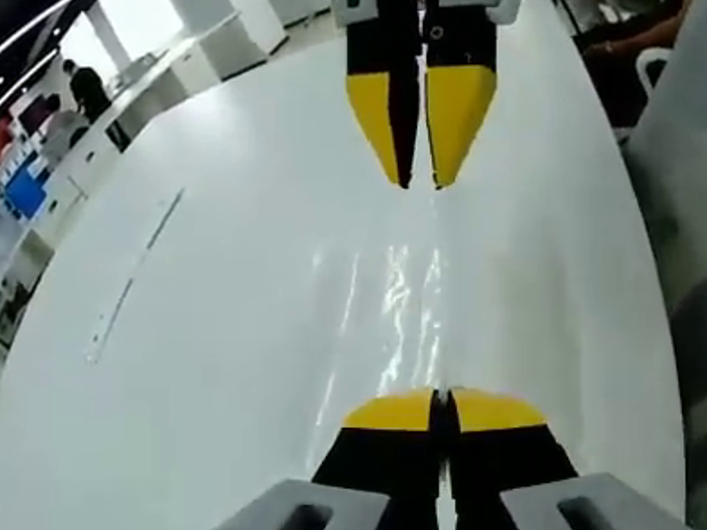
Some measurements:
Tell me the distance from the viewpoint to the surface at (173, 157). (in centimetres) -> about 69.6 centimetres
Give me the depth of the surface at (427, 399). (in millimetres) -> about 101 millimetres
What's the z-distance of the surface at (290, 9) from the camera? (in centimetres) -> about 393.7 centimetres
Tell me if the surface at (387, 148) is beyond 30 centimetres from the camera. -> no
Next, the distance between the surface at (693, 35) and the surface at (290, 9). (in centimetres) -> about 494.1 centimetres
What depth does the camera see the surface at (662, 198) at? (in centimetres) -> about 20.0 centimetres
